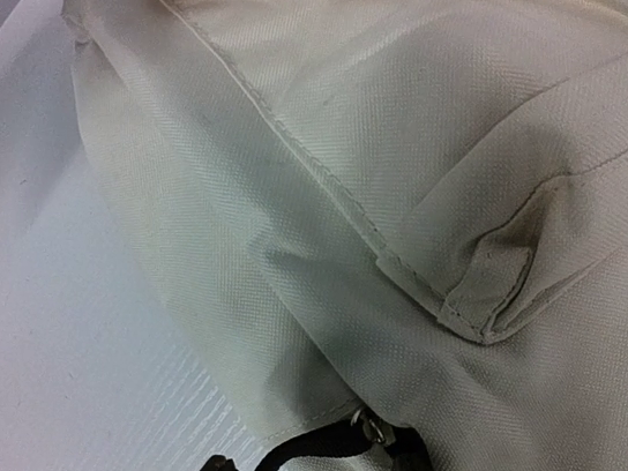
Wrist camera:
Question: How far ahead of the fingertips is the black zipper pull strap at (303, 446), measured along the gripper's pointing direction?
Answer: approximately 0.6 inches

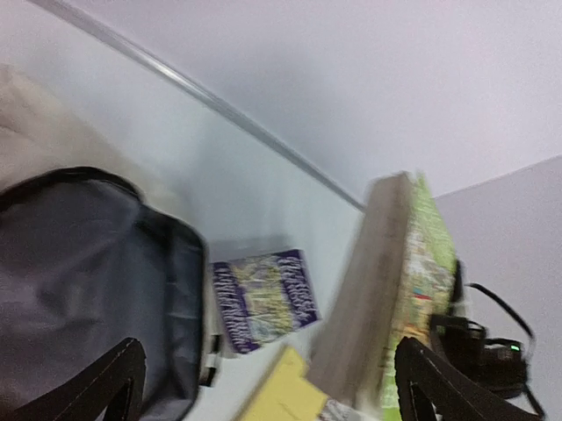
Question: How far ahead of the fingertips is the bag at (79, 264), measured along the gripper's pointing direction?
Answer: approximately 4.3 inches

